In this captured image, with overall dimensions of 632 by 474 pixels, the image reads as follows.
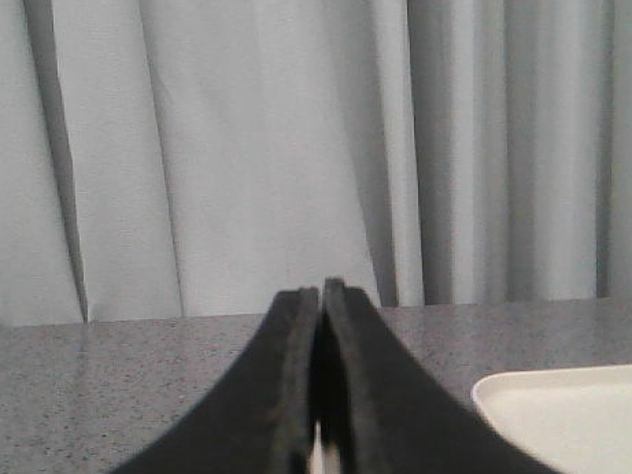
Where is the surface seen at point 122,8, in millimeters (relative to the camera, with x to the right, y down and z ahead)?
(-171, -201, 582)

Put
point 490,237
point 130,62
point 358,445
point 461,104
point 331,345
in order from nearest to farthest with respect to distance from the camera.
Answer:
1. point 358,445
2. point 331,345
3. point 130,62
4. point 461,104
5. point 490,237

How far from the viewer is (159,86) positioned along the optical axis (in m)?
0.621

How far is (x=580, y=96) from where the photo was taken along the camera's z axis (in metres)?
0.629

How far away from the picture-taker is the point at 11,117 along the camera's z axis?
59.5cm

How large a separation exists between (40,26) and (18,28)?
2.0cm

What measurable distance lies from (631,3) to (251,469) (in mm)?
715

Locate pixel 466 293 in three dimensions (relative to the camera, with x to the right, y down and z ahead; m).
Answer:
(0.150, 0.056, 0.676)

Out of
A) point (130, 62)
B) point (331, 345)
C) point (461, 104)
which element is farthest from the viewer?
point (461, 104)

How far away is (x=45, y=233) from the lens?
0.621m

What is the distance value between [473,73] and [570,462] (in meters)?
0.379

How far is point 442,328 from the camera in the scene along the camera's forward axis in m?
0.593

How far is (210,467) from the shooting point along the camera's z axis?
6.6 cm

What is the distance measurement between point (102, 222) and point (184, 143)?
0.342ft

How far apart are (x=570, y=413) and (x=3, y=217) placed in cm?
49.3

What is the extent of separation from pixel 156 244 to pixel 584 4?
0.456m

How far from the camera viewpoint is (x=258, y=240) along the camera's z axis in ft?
2.124

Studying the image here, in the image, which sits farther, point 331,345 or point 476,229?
point 476,229

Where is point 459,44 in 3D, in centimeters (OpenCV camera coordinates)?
(13.8, -18.4, 63.0)

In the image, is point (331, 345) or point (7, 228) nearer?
point (331, 345)

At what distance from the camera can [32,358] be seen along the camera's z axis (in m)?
0.554

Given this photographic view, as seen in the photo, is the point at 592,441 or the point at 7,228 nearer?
the point at 592,441

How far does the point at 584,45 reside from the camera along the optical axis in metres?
0.620
